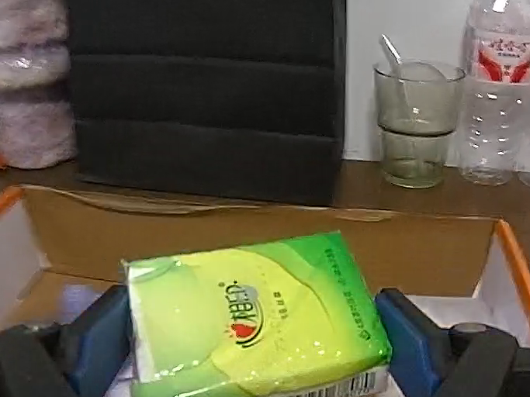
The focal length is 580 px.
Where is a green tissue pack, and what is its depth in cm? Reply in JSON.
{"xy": [265, 329], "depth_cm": 12.2}
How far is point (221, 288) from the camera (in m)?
0.13
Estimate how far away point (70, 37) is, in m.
0.52
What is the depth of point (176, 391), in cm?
11.2
